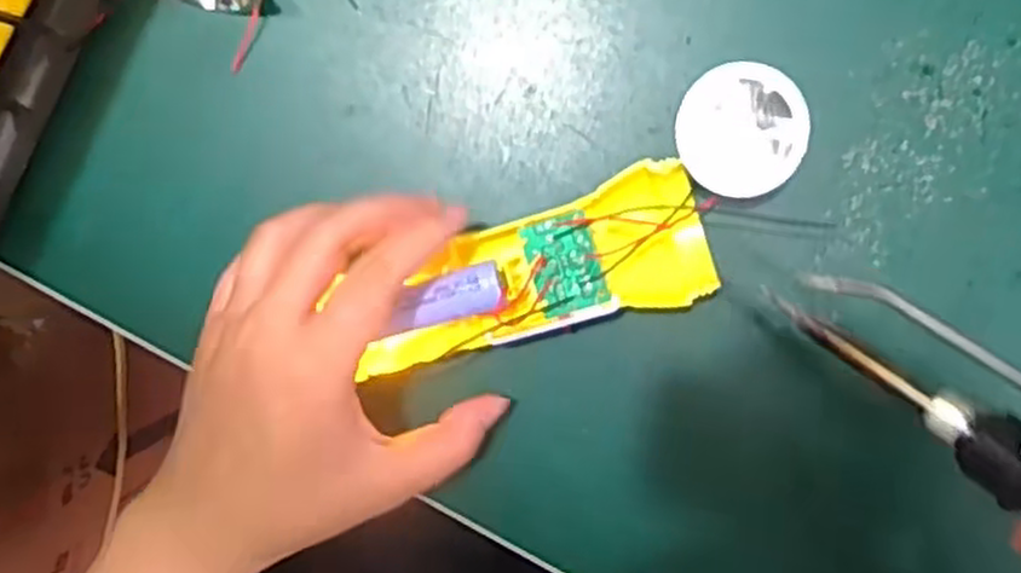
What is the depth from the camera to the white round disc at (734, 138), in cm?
32.7
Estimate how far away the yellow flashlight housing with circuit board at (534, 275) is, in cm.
33.3
